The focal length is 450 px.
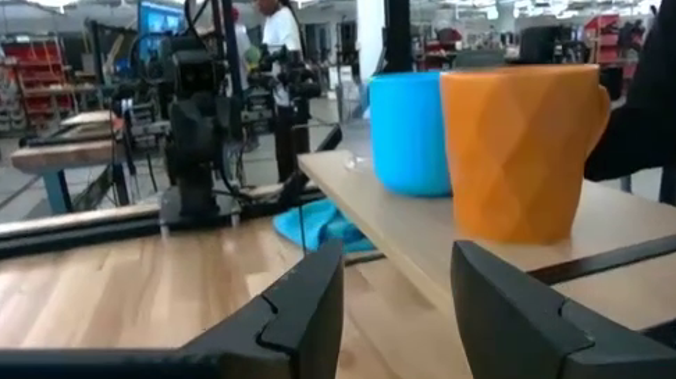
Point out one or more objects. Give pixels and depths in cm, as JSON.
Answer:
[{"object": "orange mug", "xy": [520, 146], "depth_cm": 23.3}, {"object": "blue mug", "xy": [406, 132], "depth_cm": 33.0}]

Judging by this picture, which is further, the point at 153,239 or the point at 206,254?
the point at 153,239

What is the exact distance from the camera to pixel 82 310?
1.707 ft

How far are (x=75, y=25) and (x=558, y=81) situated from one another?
5711mm

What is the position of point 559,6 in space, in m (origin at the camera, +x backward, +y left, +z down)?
(-4.736, -2.429, -2.010)

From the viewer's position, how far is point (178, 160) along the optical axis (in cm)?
70.9

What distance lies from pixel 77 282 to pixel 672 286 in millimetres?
627

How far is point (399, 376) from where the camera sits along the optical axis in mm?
380

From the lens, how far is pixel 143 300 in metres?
0.535

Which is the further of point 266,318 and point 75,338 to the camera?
point 75,338

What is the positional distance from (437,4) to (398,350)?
16.097 feet

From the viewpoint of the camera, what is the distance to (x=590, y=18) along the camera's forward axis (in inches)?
187.82

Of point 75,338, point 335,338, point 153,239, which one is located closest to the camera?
point 335,338

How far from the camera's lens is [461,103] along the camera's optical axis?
245 mm

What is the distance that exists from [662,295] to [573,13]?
218.45 inches

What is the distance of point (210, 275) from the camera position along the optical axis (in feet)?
1.921

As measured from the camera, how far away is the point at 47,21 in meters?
4.820

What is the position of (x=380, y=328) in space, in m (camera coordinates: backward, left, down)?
(-0.449, -0.043, 0.139)
